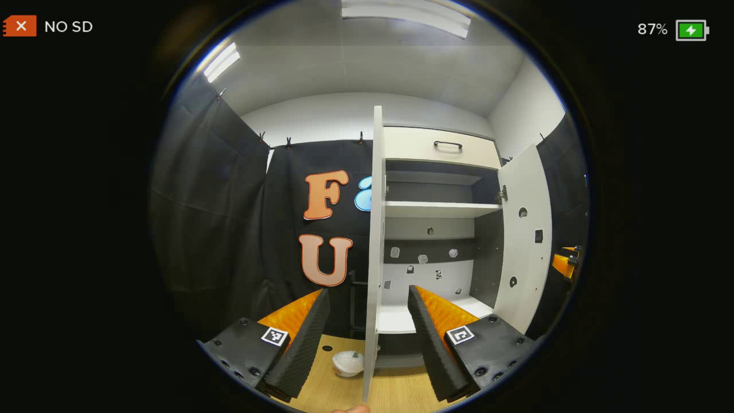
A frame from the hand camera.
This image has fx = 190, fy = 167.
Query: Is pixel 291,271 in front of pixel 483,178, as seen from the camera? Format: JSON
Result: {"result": false}
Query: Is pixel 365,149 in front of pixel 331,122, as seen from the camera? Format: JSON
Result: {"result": true}
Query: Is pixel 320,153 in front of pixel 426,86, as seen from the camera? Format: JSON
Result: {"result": true}
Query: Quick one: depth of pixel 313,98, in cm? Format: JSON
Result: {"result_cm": 170.5}
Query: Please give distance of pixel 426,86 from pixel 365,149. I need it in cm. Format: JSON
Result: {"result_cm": 136.2}
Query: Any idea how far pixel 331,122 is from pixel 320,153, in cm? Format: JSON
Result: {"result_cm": 67.7}
